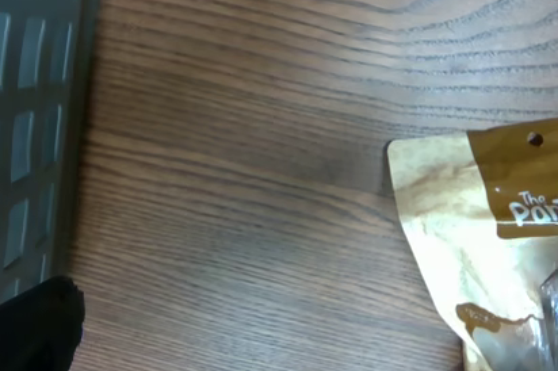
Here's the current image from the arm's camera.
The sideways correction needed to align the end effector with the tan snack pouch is 107 millimeters to the right.
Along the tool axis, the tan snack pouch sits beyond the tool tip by 123 millimeters.
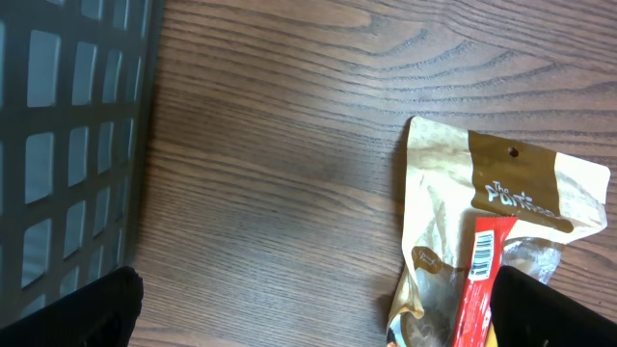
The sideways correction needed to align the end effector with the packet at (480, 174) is 119 millimeters to the right.
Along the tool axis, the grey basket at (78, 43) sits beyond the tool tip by 68 millimeters.
